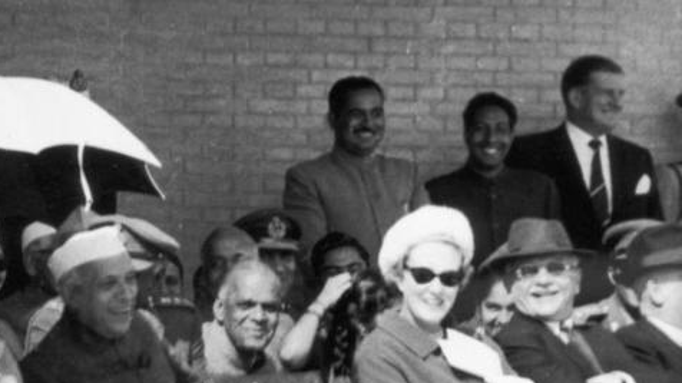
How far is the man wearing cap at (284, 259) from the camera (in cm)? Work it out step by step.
Edges: (247, 213), (305, 306)
Actual size ≈ 41.1 cm
Size in pixels = sqrt((305 - 247)^2 + (306 - 213)^2) = 110 px
Focal length ≈ 4910 px
Distance = focal length * actual size / size in pixels = 4910 * 41.1 / 110 = 1834.6 cm
